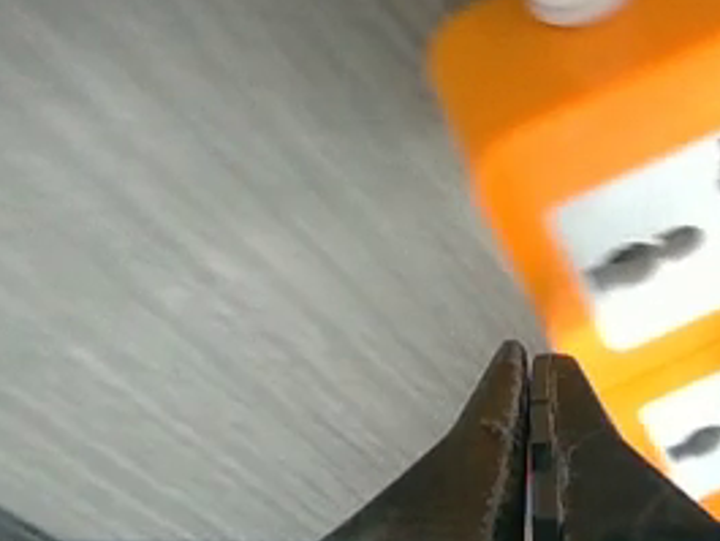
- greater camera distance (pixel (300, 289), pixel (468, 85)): Pixel (300, 289).
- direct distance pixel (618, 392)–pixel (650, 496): 3.2 inches.
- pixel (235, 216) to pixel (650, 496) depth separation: 3.3 inches.
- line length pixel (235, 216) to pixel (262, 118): 0.7 inches.
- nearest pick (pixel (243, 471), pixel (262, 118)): Pixel (262, 118).
